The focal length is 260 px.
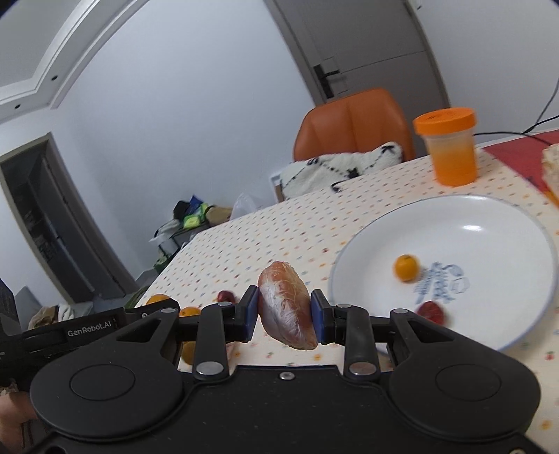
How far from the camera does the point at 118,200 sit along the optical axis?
2.168m

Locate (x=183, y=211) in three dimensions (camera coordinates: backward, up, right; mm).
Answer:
(-1939, 155, -810)

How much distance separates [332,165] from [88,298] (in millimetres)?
3729

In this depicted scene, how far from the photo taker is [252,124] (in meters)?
1.664

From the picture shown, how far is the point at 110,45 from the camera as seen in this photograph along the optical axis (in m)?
1.412

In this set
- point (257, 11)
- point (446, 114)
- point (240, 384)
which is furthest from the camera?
point (257, 11)

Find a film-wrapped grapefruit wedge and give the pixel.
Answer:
(287, 308)

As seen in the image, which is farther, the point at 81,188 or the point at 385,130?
the point at 81,188

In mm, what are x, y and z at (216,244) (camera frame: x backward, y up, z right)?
(-540, -28, -149)

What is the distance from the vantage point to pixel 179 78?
1.548 m

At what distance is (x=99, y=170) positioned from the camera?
79.98 inches

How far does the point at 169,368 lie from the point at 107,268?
312.5 cm

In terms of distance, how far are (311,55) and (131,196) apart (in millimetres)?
1935

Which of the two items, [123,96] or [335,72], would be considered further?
[123,96]

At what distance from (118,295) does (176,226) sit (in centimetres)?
152.7

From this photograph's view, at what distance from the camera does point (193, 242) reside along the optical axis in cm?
62.7

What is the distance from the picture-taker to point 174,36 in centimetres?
138.0

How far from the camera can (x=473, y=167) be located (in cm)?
31.3
